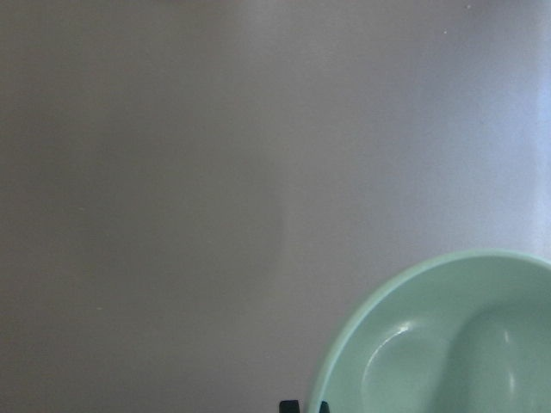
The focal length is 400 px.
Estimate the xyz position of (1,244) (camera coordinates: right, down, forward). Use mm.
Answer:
(-157, 21, 228)

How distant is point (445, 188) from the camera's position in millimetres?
361

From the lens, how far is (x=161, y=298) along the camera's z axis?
0.260 meters

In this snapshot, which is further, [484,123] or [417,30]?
[484,123]

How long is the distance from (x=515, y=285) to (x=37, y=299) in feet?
0.849

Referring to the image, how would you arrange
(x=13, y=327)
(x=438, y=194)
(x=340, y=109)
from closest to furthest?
(x=13, y=327) → (x=340, y=109) → (x=438, y=194)

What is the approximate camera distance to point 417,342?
206 mm

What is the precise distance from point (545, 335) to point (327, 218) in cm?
15.9

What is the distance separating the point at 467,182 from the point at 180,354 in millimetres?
290

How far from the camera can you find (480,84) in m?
0.387

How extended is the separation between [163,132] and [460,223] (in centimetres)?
26.9

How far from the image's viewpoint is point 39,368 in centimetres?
23.1

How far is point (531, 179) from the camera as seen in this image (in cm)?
40.6

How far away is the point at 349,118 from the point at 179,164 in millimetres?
144

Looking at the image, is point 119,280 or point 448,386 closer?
point 448,386

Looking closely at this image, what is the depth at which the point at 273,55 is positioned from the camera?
30.4 cm

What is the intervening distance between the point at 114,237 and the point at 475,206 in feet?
1.027

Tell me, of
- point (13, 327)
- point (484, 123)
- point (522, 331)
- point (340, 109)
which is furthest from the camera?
point (484, 123)

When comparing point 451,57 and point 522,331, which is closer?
point 522,331

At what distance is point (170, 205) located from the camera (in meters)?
0.267

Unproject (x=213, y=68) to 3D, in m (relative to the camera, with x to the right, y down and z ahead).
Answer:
(-0.045, -0.100, 0.285)

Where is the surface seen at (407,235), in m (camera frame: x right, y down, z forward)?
(0.112, 0.023, 0.341)

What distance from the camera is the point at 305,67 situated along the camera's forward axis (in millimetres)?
314
